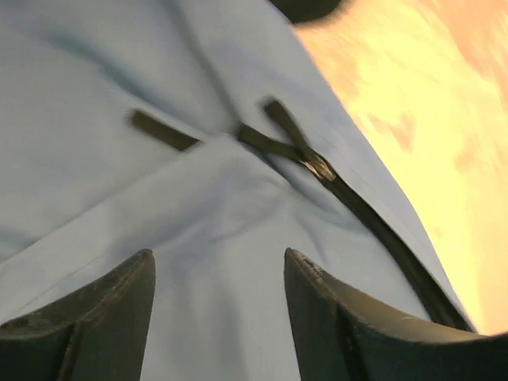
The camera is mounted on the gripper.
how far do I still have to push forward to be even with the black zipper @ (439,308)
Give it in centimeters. It's 1.6 cm.
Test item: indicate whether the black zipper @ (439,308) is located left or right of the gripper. Should be right.
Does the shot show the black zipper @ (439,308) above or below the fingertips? In the shot, the black zipper @ (439,308) is below the fingertips.
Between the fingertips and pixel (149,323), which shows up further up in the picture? The fingertips are further up in the picture.
